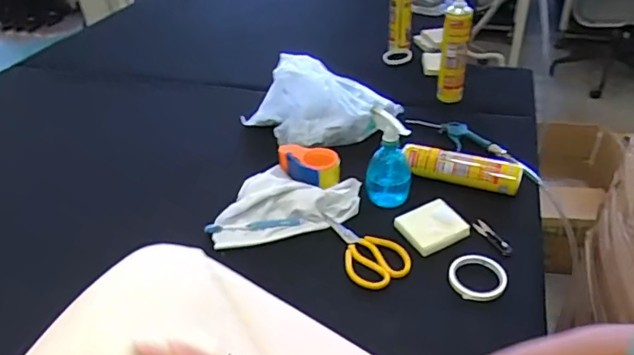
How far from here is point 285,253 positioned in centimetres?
92.6

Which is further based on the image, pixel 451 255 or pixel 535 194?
pixel 535 194

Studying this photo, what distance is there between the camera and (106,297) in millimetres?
574

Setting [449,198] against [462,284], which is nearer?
[462,284]

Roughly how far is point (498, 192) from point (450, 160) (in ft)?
0.379

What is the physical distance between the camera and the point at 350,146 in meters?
1.192

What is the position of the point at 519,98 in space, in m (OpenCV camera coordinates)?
(0.516, -0.202, 1.300)

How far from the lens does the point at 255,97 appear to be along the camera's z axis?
1472mm

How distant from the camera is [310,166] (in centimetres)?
105.8

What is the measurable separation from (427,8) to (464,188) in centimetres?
106.2

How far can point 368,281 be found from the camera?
86.8 centimetres

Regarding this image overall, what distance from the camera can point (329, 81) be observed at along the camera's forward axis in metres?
1.183

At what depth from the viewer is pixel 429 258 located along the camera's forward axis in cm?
91.1

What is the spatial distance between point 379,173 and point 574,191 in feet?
3.458

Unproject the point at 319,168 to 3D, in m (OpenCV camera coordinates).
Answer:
(0.005, -0.019, 1.037)

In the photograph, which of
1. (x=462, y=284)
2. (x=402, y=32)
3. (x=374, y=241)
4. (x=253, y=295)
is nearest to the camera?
(x=253, y=295)

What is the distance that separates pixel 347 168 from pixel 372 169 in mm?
206

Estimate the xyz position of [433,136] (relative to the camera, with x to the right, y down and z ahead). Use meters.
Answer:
(0.287, -0.101, 1.251)

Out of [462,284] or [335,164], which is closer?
[462,284]

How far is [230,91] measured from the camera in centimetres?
147.7

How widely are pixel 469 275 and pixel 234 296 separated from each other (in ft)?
1.512

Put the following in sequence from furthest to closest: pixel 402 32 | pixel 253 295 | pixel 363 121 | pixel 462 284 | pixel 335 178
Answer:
pixel 402 32, pixel 363 121, pixel 335 178, pixel 462 284, pixel 253 295

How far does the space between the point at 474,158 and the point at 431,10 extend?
40.72 inches
